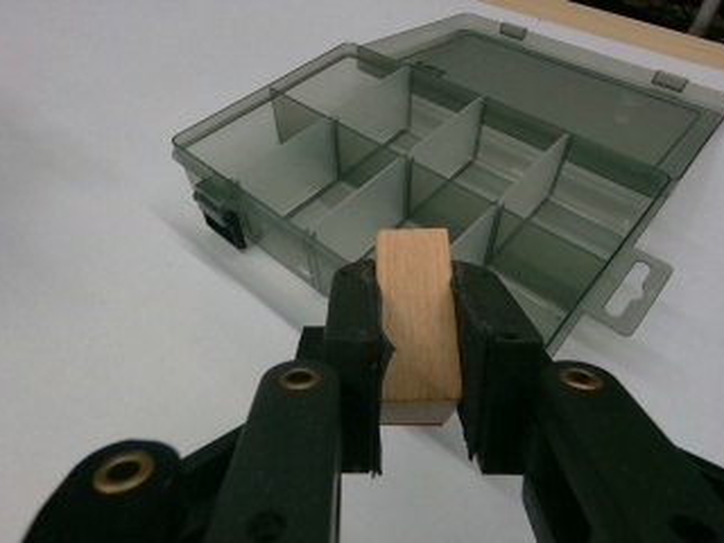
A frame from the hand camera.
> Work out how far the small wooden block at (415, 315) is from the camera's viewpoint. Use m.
About 0.085 meters
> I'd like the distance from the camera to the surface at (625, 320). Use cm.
About 17.4 centimeters
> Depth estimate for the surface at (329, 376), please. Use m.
About 0.068 meters
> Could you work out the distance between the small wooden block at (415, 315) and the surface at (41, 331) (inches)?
About 8.1 inches
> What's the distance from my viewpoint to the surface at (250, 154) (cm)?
About 27.2 centimeters
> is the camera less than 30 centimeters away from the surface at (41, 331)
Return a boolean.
True
